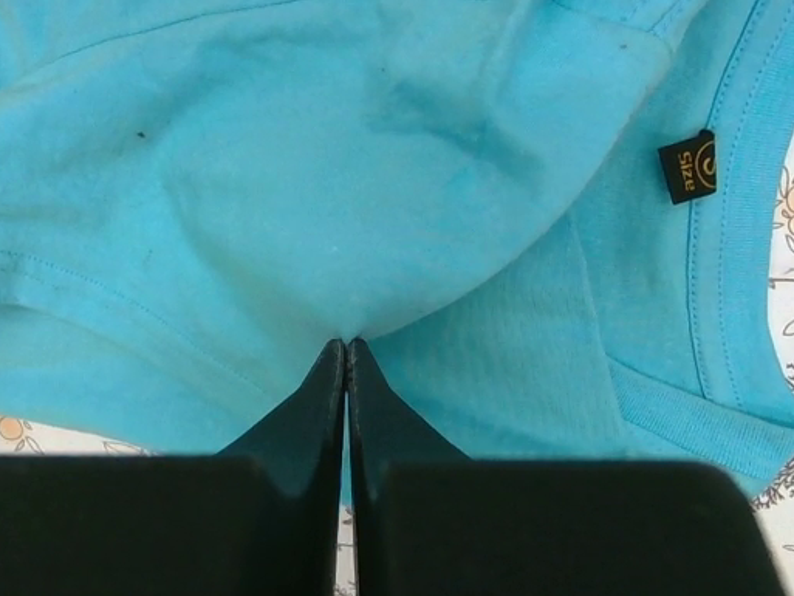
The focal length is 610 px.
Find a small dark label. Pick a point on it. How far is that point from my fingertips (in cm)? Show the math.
Where the fingertips would meet: pixel (346, 354), depth ≈ 14.9 cm
Small dark label: pixel (686, 161), depth ≈ 16.2 cm
Forward = object depth − fingertip depth = 16.2 − 14.9 = 1.3 cm
Right of the fingertips ≈ 9.1 cm
Down from the fingertips ≈ -5.0 cm
Distance = √(forward² + right² + down²) = √(1.3² + 9.1² + (-5.0)²) = 10.5 cm
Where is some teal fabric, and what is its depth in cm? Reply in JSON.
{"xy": [194, 141], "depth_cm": 18.7}
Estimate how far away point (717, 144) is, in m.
0.17
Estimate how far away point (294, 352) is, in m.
0.20
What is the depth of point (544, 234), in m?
0.18
